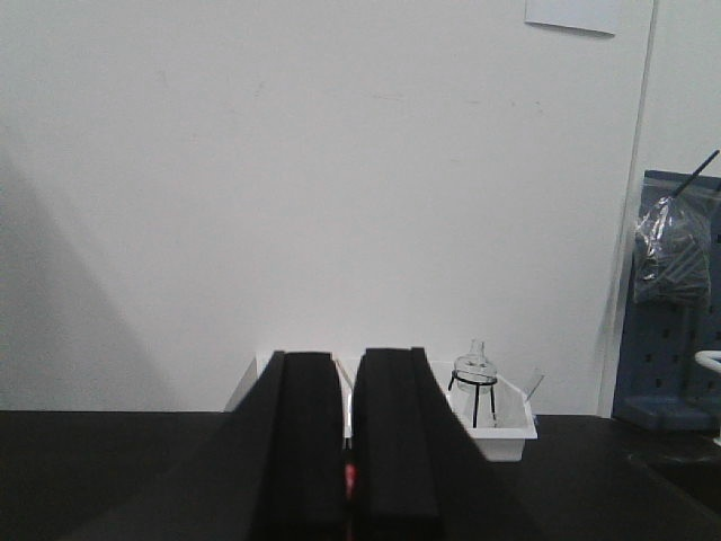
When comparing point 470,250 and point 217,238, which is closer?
point 217,238

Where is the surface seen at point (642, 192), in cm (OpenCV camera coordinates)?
(61.4, -11.2, 116.4)

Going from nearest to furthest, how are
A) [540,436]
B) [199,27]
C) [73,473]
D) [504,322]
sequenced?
[73,473], [199,27], [540,436], [504,322]

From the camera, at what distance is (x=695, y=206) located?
115.6cm

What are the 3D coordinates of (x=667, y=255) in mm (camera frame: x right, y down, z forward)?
(645, 19, 1129)

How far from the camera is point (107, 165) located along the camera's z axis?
3.198ft

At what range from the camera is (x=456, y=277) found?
113.0 centimetres

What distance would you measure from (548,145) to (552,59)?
6.62 inches

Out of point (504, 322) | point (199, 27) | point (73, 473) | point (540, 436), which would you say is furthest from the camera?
point (504, 322)

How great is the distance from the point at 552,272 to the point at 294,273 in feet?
1.778

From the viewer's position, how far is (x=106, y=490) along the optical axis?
0.764m

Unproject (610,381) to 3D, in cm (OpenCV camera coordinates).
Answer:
(57.3, 29.5, 122.1)

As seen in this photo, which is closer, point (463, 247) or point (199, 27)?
point (199, 27)

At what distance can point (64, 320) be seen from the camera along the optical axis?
3.247 ft

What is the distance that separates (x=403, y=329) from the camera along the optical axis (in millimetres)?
1122

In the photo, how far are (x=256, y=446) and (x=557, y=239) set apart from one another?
1174 millimetres

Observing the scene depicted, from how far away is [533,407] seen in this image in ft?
3.927

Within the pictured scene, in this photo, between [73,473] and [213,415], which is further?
[213,415]

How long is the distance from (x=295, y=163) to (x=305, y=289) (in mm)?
239

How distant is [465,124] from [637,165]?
387 millimetres

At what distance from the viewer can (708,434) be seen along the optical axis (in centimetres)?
116.6

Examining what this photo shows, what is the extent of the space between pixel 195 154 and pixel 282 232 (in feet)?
0.685

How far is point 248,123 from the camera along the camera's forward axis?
1012 millimetres
